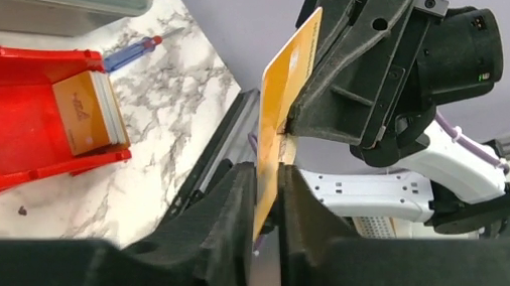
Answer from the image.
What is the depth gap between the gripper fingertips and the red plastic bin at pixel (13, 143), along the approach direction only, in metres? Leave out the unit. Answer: 0.158
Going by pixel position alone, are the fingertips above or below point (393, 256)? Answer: above
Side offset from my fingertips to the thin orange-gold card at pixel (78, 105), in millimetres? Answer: left 226
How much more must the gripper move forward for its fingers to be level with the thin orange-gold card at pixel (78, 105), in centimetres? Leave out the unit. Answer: 21.8
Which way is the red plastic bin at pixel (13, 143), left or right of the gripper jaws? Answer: left
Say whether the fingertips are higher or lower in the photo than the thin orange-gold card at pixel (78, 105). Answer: lower
